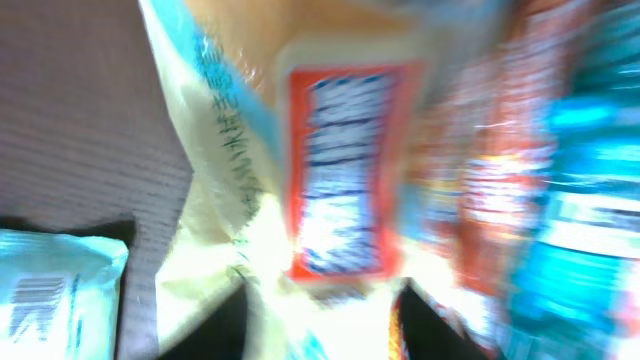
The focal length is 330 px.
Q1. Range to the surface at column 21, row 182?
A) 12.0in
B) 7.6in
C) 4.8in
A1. C) 4.8in

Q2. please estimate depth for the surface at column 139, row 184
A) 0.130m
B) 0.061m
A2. A) 0.130m

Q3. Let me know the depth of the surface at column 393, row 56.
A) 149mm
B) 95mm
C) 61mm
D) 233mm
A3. B) 95mm

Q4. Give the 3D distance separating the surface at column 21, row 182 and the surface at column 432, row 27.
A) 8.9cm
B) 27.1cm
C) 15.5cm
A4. C) 15.5cm

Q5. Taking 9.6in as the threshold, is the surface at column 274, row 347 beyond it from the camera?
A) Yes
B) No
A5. B) No

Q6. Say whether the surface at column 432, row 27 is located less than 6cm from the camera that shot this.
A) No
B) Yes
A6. A) No

